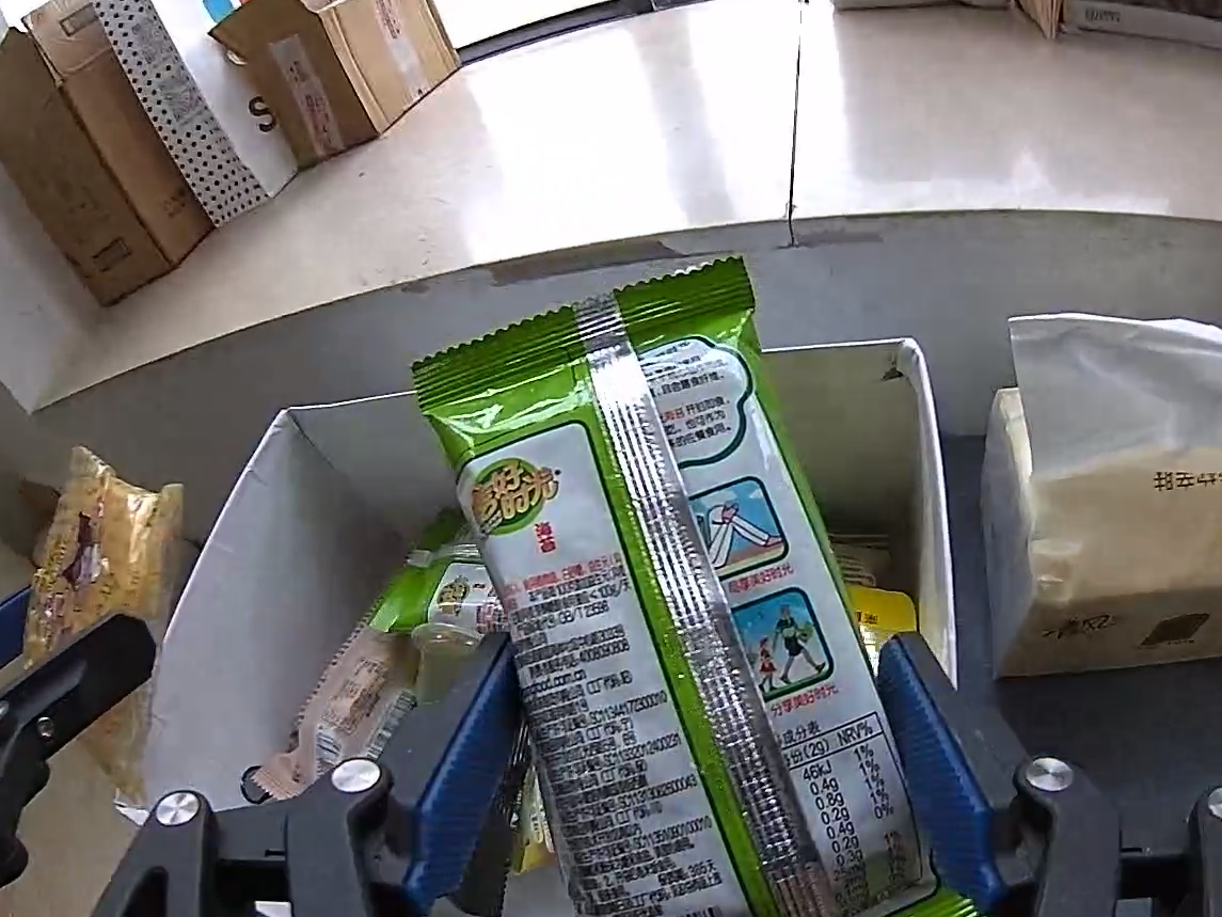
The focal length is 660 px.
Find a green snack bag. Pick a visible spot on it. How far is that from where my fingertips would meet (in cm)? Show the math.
Where the fingertips would meet: pixel (702, 658), depth ≈ 12.9 cm
Green snack bag: pixel (741, 852), depth ≈ 9.5 cm
Forward = object depth - fingertip depth = 9.5 - 12.9 = -3.4 cm
Right of the fingertips ≈ 0.6 cm
Down from the fingertips ≈ 2.5 cm
Straight-line distance = sqrt(forward^2 + right^2 + down^2) = sqrt((-3.4)^2 + 0.6^2 + 2.5^2) = 4.3 cm
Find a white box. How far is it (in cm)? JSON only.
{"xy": [337, 486], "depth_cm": 31.0}
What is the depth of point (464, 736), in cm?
8.5
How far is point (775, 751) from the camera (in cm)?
10.3
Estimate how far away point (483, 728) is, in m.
0.091
